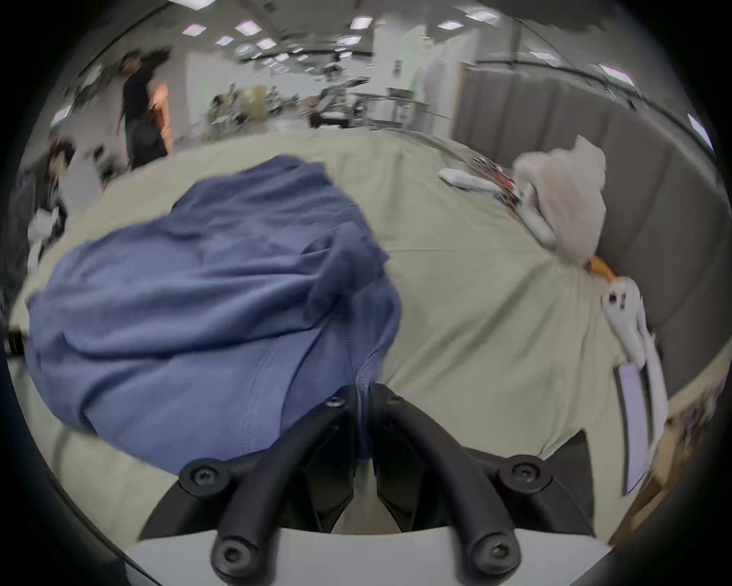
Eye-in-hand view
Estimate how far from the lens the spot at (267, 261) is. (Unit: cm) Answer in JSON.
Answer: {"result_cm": 14.9}
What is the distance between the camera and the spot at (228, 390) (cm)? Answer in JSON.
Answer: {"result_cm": 9.8}
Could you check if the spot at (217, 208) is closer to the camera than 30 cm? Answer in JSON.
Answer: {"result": true}
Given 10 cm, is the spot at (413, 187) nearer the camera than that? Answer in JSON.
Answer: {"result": false}
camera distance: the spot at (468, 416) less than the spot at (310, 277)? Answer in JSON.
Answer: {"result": true}
